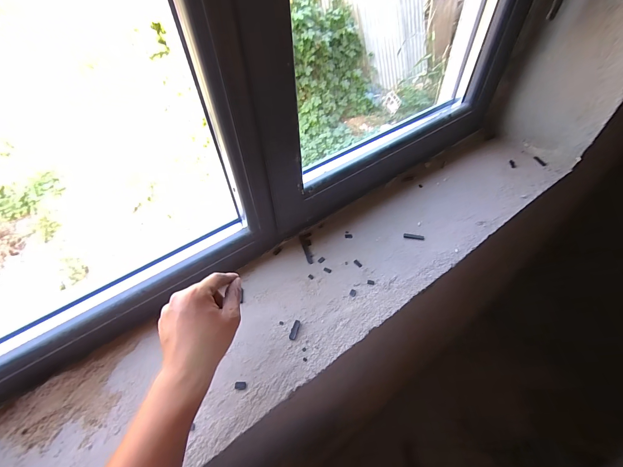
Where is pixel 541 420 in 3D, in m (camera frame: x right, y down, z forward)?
(1.397, 1.137, 1.797)

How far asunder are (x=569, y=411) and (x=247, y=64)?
7.934 feet

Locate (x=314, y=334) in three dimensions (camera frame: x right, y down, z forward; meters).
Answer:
(0.005, 0.158, 0.461)

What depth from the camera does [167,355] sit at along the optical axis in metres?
0.330

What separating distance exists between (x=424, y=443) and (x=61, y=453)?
7.354 ft

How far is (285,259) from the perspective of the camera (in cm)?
55.4

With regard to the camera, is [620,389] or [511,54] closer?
[511,54]

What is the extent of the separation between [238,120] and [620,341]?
2.239 metres

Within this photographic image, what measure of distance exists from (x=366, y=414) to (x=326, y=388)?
0.331 meters

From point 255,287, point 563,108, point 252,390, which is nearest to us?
point 252,390

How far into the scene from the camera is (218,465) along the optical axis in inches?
66.95

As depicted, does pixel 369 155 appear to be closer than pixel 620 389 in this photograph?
Yes

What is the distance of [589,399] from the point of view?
1.656 metres

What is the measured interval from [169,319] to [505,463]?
235.2cm

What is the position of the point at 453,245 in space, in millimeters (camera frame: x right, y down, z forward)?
(272, 23, 566)

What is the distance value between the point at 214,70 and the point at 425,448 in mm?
2458

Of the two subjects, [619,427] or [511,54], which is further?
[619,427]

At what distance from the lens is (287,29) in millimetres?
336

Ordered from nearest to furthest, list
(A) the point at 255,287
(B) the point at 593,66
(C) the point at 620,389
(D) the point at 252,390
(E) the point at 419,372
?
(D) the point at 252,390, (A) the point at 255,287, (B) the point at 593,66, (C) the point at 620,389, (E) the point at 419,372

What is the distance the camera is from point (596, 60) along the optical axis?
0.575 metres

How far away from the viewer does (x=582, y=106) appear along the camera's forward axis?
2.041 ft

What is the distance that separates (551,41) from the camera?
619 millimetres

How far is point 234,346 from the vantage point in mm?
455
